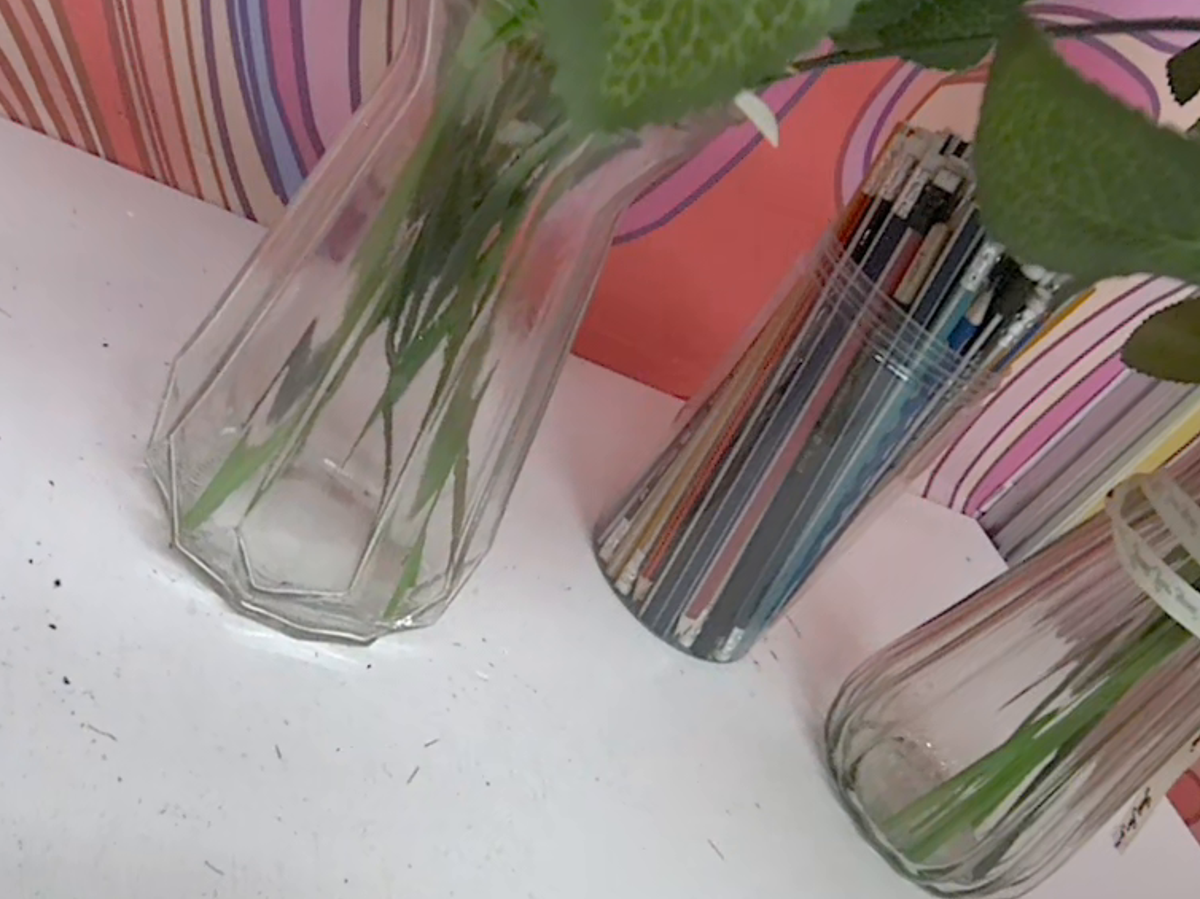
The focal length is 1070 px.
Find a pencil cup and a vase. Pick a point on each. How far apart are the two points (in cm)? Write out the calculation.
Pencil cup: at (877, 350), depth ≈ 36.2 cm
Vase: at (368, 369), depth ≈ 29.0 cm
Gap in the image plane ≈ 16.8 cm
Depth gap = 36.2 − 29.0 = 7.2 cm
Distance = √(gap in the image plane² + depth gap²) = √(16.8² + 7.2²) = 18.3 cm
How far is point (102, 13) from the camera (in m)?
0.451
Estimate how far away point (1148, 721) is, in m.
0.368
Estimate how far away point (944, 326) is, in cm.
35.0
